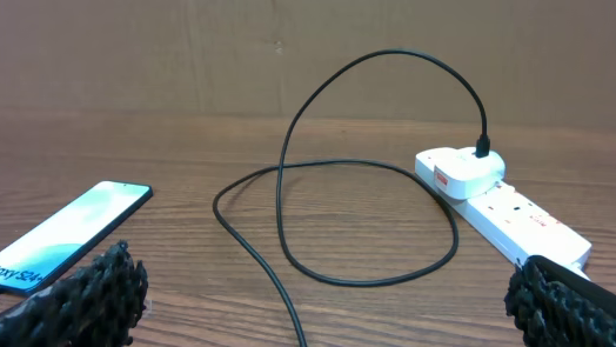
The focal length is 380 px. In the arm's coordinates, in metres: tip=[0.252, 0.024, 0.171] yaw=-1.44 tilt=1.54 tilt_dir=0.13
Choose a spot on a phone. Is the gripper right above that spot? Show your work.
Phone: pixel (32, 262)
Spot straight below the gripper: below the image
Gap right in the image: about -0.278 m
Gap up in the image: about 0.184 m
Image right, in the arm's axes = (cos(yaw), sin(yaw)) = (cos(-1.44), sin(-1.44)) = (0.130, -0.991)
Image up, in the arm's axes = (-sin(yaw), cos(yaw)) = (0.991, 0.130)
Move = gap right * image right + gap up * image up = -0.278 * (0.130, -0.991) + 0.184 * (0.991, 0.130) = (0.146, 0.299) m
New position = tip + move = (0.252, 0.024) + (0.146, 0.299) = (0.398, 0.323) m
Distance to move = sqrt(0.146^2 + 0.299^2) = 0.333 m
Lined up (within 0.02 m)? 0.333 >= 0.02, so no
